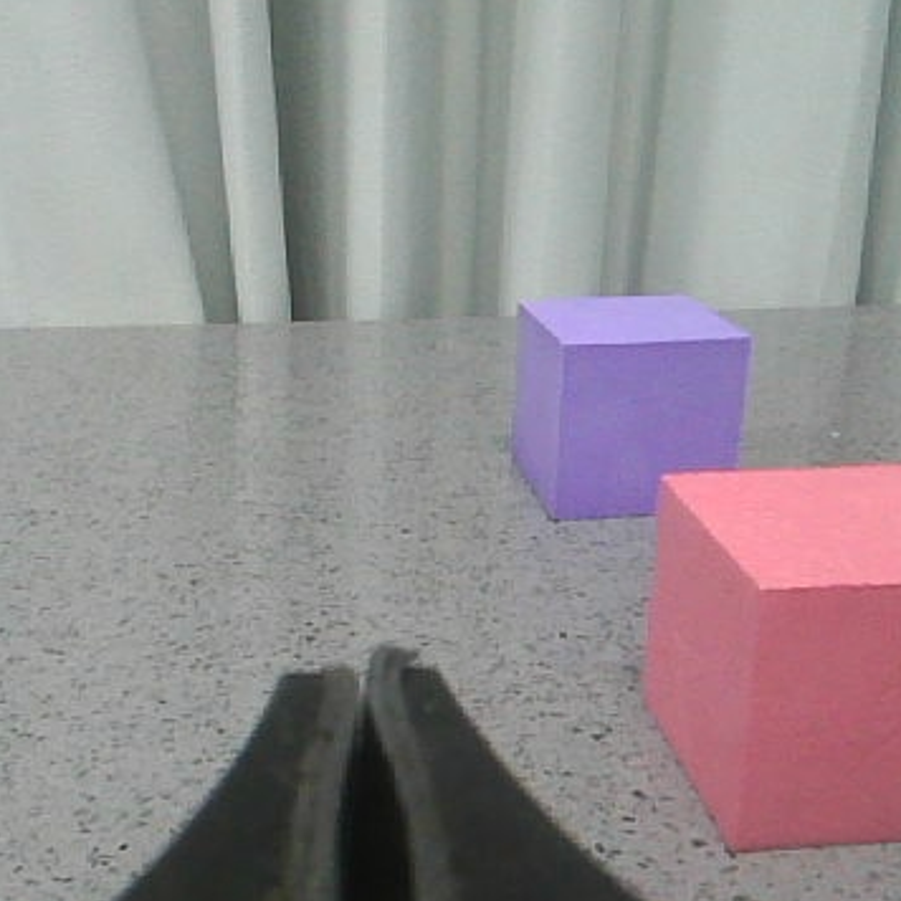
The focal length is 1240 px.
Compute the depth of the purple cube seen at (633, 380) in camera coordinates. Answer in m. approximately 0.391 metres
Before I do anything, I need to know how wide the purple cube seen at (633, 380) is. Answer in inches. approximately 3.1 inches
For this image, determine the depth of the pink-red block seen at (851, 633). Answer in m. approximately 0.235 metres
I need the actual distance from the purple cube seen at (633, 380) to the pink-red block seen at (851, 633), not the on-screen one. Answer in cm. approximately 16.6 centimetres
